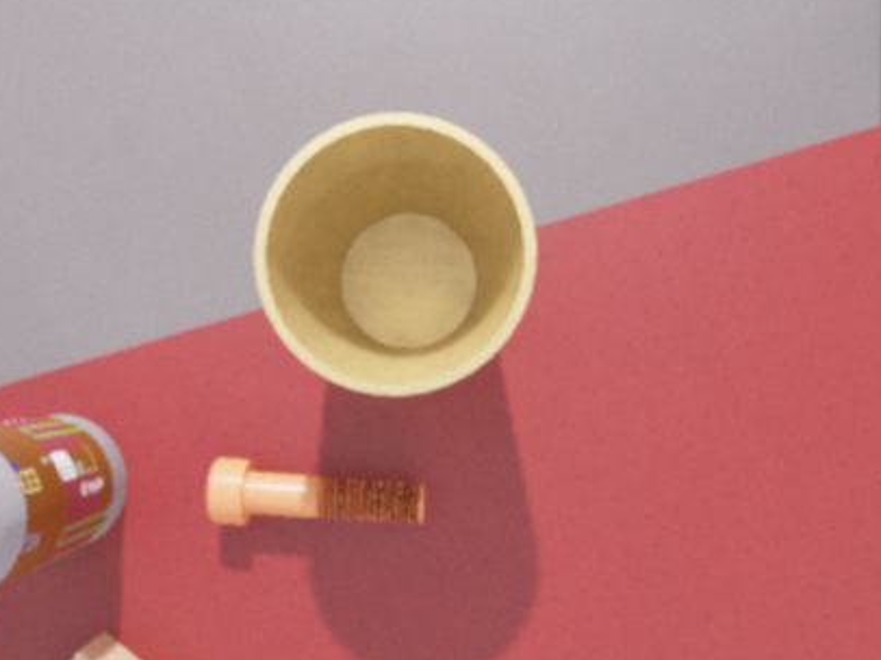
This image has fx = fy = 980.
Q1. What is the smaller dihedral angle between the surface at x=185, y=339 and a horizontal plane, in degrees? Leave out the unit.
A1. 1

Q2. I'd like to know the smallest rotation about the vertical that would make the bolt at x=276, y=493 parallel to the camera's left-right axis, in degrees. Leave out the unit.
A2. 3

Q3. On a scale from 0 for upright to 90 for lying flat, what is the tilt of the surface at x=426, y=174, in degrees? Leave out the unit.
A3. 8

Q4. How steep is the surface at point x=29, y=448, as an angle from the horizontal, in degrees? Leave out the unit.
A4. 90

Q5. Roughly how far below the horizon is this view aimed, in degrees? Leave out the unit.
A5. 88

